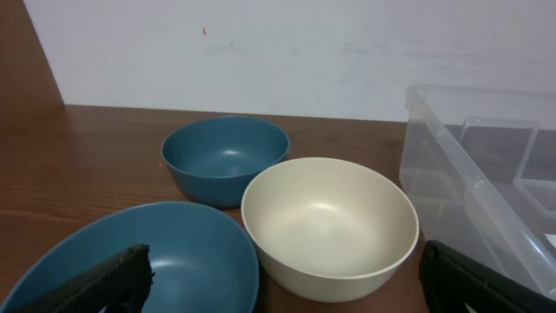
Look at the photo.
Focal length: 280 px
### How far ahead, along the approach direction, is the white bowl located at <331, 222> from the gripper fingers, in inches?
Roughly 7.9 inches.

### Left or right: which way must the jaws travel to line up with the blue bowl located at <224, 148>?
Left.

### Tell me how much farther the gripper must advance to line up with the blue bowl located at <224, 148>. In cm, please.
Roughly 34.3 centimetres.

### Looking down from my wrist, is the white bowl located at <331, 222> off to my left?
No.

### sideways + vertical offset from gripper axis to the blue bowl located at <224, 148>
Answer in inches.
3.5 inches to the left, 4.5 inches down.

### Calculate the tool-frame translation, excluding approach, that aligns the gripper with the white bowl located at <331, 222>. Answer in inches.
2.4 inches to the right, 5.8 inches down.

